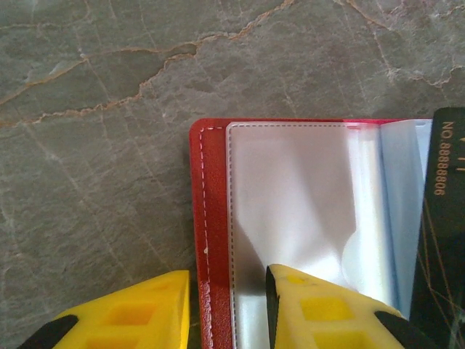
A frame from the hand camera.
How far does the hand need to go straight ahead to be even with the card holder at column 290, row 218 (cm)? Tell me briefly. -> Around 1.1cm to go.
In this wrist-cam shot, is the card holder at column 290, row 218 on the left or the right side of the fingers? Tell me briefly. -> Pretty sure it's right.
